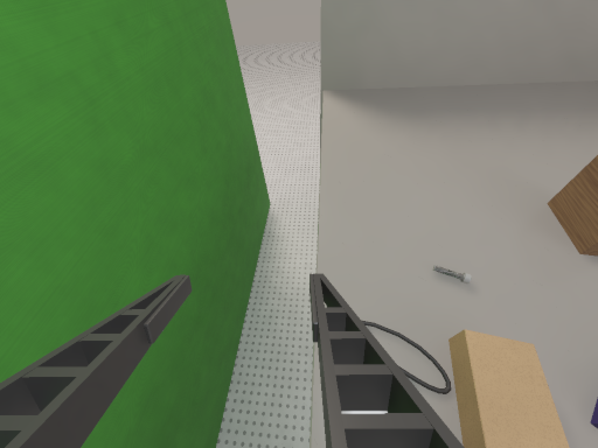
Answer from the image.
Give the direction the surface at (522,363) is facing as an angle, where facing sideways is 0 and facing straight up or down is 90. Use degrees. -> 90
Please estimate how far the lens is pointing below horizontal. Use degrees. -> 50
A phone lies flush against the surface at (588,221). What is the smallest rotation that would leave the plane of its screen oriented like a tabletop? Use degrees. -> 90
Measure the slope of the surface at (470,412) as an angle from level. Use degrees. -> 90
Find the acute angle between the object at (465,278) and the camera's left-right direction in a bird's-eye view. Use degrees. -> 26
